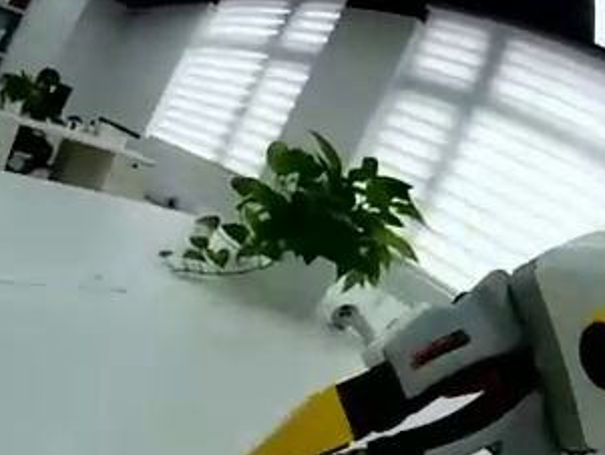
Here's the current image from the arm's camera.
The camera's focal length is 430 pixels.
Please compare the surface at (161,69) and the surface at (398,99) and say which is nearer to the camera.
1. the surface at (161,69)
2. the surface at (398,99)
2
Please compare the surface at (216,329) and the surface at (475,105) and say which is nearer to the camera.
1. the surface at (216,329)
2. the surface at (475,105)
1
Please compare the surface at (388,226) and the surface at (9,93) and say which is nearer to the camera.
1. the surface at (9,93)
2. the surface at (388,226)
2
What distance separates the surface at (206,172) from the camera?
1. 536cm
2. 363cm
2
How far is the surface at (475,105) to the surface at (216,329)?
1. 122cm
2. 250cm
2
